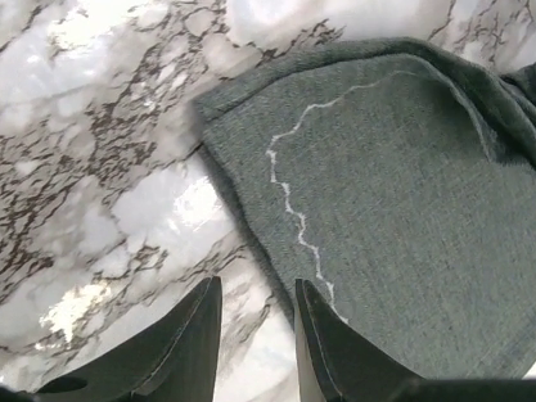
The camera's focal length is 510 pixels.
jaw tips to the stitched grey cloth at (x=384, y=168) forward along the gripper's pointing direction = 10.1cm
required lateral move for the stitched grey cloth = right
